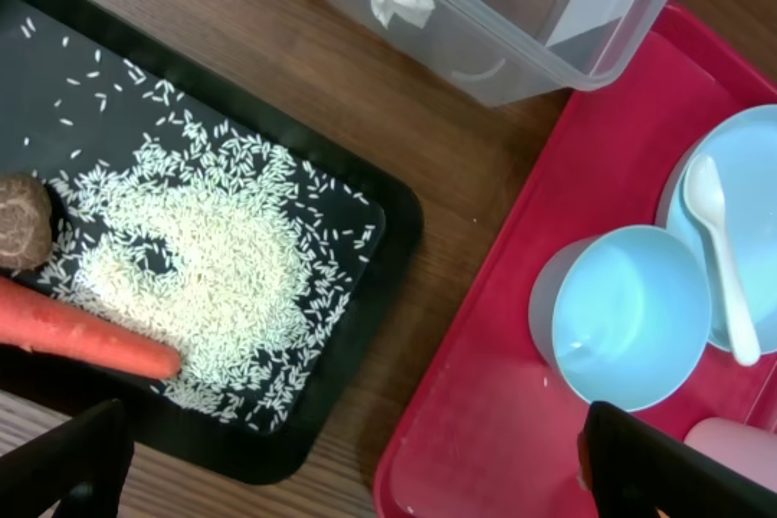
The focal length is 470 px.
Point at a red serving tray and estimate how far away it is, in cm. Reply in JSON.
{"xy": [479, 461], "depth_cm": 33.0}
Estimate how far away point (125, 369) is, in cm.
25.5
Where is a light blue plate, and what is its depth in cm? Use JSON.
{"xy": [764, 144], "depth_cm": 35.6}
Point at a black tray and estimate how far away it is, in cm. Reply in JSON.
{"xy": [259, 459], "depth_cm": 28.4}
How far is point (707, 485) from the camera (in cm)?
6.3
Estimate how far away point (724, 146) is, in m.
0.346
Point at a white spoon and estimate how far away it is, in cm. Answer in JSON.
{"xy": [702, 193], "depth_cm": 33.2}
